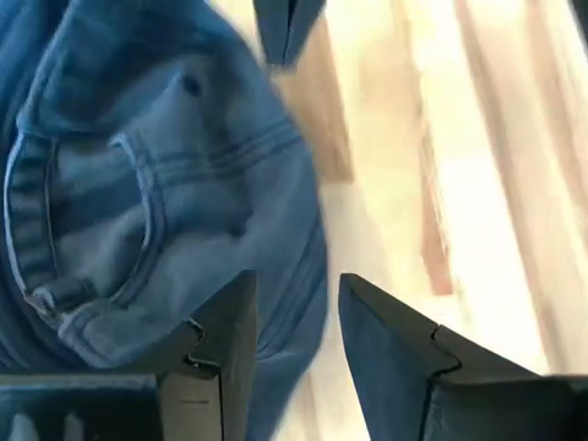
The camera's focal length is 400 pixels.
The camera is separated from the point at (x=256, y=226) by one hundred eighty-six millimetres.
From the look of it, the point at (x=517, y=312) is two hundred twelve millimetres from the camera.
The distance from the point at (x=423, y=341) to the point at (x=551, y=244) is two hundred one millimetres.
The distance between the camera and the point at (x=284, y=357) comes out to one hundred seventy-four millimetres.
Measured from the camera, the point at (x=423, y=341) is seventy millimetres away.
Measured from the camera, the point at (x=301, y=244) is one hundred eighty-seven millimetres away.
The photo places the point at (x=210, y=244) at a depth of one hundred seventy-eight millimetres.
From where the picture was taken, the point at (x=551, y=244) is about two hundred twenty-nine millimetres away.
